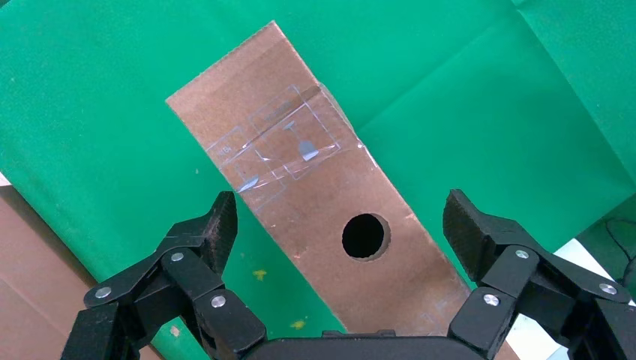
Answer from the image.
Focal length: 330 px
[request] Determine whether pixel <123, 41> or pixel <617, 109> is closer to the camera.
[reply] Pixel <123, 41> is in front.
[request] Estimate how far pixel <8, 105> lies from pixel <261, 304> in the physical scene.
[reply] About 33.7 cm, straight-line.
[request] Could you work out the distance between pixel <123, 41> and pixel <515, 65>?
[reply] Best guess: 42.6 cm.
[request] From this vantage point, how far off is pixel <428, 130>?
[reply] Roughly 37.2 cm.
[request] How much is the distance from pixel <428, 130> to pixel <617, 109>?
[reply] roughly 23.8 cm
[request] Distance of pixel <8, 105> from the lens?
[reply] Roughly 32.8 cm.
